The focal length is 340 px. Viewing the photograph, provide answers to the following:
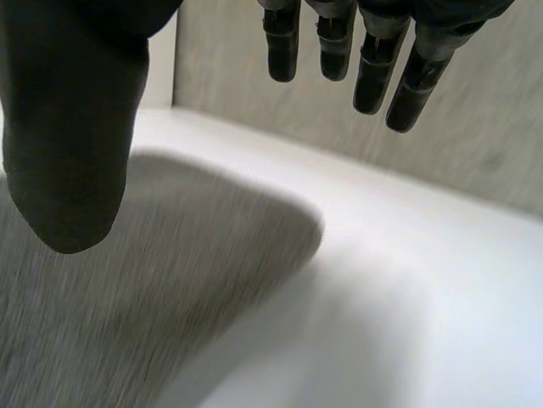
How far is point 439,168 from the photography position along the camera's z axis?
0.576m

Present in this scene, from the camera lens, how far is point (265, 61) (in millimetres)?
708

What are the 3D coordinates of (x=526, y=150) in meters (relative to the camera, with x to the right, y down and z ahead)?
(0.395, -0.078, 0.507)

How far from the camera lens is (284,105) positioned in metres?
0.707

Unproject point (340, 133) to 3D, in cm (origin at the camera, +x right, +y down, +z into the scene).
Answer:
(14.2, -13.2, 65.8)

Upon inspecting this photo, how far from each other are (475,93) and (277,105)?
364 millimetres

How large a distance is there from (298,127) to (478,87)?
32.4 centimetres

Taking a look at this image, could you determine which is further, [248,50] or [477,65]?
[248,50]

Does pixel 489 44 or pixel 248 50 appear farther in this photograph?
pixel 248 50

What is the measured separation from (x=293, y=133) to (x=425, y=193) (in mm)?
288

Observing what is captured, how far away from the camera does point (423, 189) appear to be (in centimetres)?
58.4

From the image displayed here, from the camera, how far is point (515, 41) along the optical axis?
0.484 m

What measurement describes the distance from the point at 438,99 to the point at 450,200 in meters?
0.170

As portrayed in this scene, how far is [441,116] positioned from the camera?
556mm

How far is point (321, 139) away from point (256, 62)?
0.733ft

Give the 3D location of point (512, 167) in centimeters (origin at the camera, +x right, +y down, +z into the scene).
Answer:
(38.4, -5.4, 52.1)

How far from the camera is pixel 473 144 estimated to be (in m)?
0.542

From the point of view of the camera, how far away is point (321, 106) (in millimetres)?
664

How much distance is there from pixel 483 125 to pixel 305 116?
1.039 feet

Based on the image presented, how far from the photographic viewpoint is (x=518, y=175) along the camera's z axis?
1.703 feet
